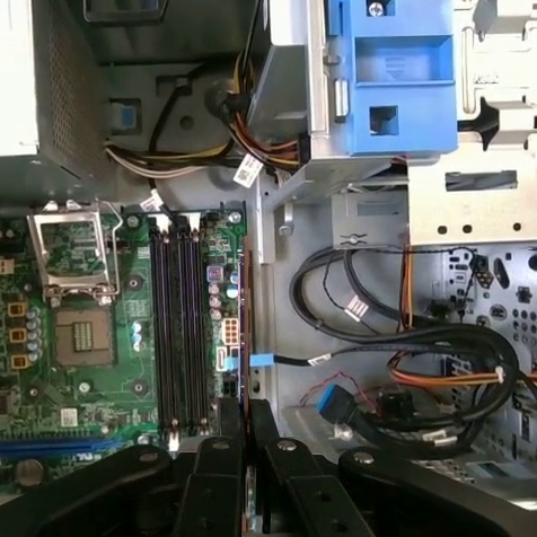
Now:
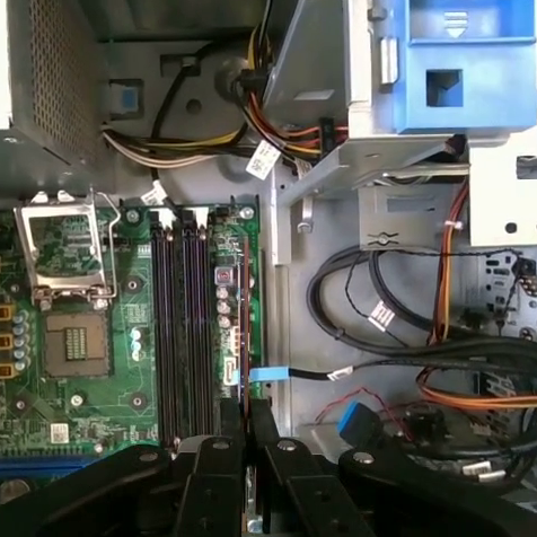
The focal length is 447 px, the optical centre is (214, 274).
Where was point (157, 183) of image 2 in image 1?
[154, 191]
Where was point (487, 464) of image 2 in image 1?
[443, 432]
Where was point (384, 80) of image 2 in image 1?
[338, 113]
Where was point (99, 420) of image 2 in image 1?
[105, 405]
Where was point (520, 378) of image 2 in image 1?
[475, 359]
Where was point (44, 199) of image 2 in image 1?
[54, 207]
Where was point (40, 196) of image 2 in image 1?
[50, 205]
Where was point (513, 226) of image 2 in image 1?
[444, 228]
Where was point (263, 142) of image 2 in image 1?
[248, 155]
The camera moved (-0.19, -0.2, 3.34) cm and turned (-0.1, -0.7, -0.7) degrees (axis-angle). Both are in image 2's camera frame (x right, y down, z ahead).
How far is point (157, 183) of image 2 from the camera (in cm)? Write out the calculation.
Same point in image 1: (154, 191)
Lens distortion: small
Without the rotation = (154, 191) rotated by (0.1, 0.7, 0.7) degrees = (161, 190)
Shift in y = 190 − 183 = 7 px, too small to triangulate
Estimated depth ≈ 27.9 cm
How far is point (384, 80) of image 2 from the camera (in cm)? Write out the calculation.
Same point in image 1: (338, 113)
Lens distortion: small
Without the rotation = (338, 113) rotated by (0.1, 0.7, 0.7) degrees = (346, 113)
Shift in x = 346 − 384 = -38 px
Pixels from centre = 346 − 214 = 132 px
Depth = (focal length × move right − pixels from centre × move ahead) / shift = (447 × (-0.19) − 132 × 3.34) / (-38) = (-84.93 − 440.88) / (-38) = -525.81 / (-38) = 13.8 cm
